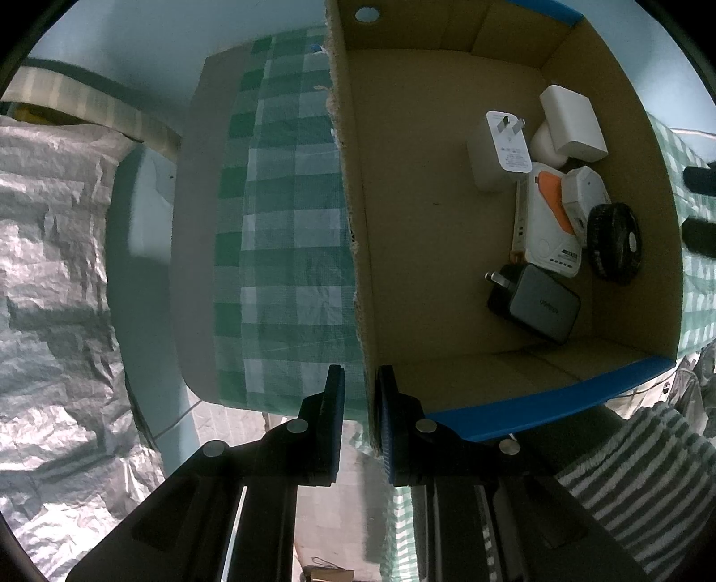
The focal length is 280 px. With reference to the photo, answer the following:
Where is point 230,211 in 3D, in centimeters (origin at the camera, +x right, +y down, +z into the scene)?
(-10.8, -7.8, 20.8)

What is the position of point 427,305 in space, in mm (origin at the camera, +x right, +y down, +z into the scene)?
(54, 2, 206)

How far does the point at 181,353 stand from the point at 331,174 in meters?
0.213

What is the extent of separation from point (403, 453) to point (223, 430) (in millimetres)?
991

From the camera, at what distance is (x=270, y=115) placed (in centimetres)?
19.9

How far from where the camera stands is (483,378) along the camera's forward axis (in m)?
0.158

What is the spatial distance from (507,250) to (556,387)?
0.118 meters

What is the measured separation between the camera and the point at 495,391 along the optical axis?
13.6 cm

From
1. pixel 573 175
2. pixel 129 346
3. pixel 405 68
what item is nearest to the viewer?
pixel 573 175

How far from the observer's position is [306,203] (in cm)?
20.4

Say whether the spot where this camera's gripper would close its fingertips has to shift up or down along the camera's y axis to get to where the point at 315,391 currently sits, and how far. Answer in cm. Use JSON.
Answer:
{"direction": "down", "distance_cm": 3.8}

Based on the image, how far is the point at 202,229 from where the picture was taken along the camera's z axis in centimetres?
21.1

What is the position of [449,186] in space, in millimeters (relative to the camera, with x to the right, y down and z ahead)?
(74, -92, 196)

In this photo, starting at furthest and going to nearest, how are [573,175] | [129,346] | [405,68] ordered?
[129,346], [405,68], [573,175]

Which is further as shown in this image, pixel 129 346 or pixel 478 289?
pixel 129 346

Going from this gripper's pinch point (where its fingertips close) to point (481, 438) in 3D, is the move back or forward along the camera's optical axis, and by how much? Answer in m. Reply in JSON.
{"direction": "back", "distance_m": 0.030}

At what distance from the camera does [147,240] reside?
413 mm

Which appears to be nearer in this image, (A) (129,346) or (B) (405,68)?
(B) (405,68)

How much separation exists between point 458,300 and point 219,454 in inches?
7.46

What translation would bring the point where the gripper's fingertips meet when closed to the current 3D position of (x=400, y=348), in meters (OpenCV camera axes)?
(0.034, 0.001, 0.079)

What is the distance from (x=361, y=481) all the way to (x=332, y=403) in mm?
1241

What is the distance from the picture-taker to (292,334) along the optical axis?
0.701ft

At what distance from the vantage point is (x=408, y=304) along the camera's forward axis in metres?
0.206

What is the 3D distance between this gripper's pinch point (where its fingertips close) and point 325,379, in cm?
9.3

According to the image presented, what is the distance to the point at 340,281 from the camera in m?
0.208

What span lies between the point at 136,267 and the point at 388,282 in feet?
1.545

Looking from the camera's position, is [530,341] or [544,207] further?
[530,341]
